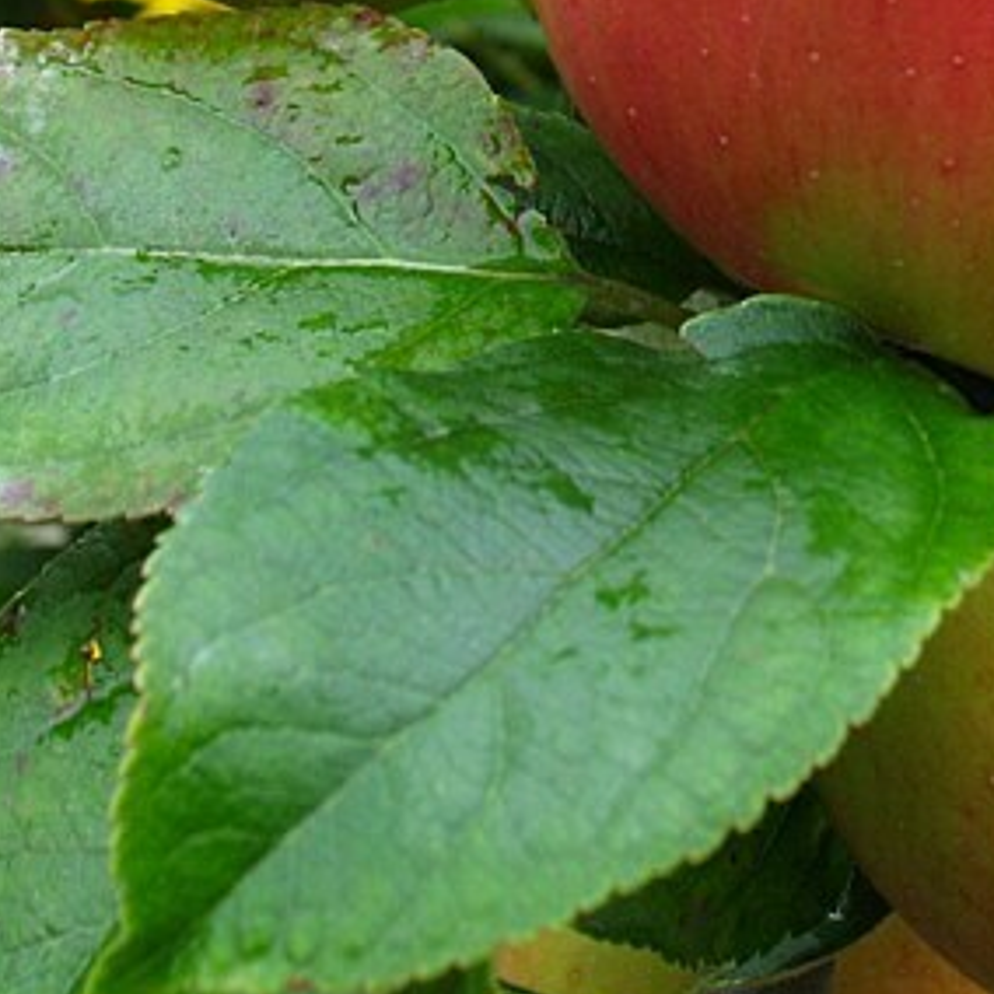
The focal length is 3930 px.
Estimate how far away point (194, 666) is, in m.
0.25
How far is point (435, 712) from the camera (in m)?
0.25
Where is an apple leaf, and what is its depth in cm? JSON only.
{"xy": [523, 642], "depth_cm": 25.7}
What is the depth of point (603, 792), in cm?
25.0
